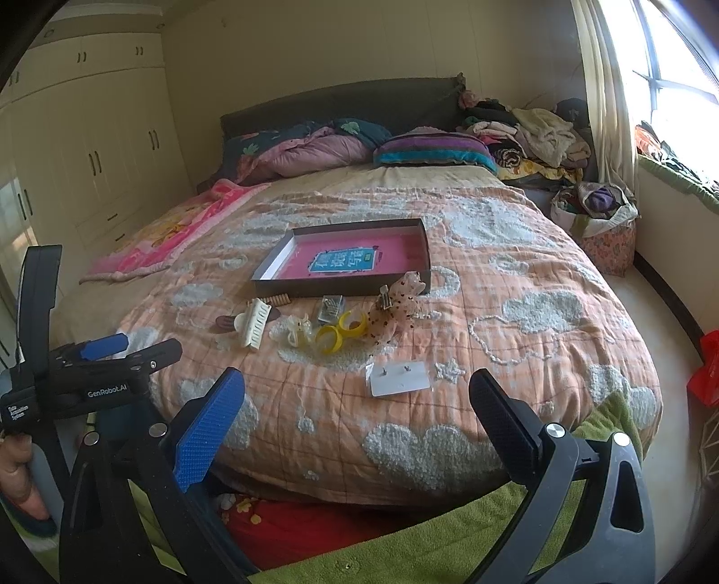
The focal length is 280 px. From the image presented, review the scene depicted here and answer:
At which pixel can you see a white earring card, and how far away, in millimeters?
(398, 380), 294 millimeters

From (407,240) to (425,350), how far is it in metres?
0.301

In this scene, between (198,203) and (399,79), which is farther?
(399,79)

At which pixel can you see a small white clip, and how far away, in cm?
(297, 333), 36.5 cm

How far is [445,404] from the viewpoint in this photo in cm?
27.0

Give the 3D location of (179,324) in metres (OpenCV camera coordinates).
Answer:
(-0.333, 0.056, 0.439)

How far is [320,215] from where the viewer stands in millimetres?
780

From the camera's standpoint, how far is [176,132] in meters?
2.174

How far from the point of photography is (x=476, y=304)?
1.246 ft

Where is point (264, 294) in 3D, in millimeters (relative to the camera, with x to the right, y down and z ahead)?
(-161, 0, 459)

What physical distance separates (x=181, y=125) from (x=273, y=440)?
10.745 ft

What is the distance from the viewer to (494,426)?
0.286 feet

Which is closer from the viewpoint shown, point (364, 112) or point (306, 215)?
point (306, 215)

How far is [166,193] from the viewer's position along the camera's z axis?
2240 millimetres

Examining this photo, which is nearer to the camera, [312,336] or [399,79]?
[312,336]

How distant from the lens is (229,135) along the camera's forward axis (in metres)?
2.063

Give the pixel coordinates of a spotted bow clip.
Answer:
(400, 301)

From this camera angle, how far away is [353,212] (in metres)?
0.774

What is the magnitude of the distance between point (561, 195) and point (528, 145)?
15.42 inches

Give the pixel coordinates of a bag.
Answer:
[602, 225]

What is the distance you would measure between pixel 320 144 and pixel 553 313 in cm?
145.8
